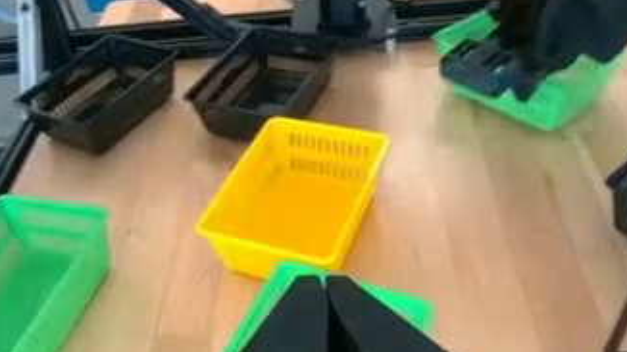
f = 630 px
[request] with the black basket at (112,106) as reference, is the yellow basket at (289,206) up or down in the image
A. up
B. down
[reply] B.
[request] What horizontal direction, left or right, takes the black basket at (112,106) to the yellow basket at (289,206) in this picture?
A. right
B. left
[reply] A.
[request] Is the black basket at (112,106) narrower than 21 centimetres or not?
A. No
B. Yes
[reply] B.
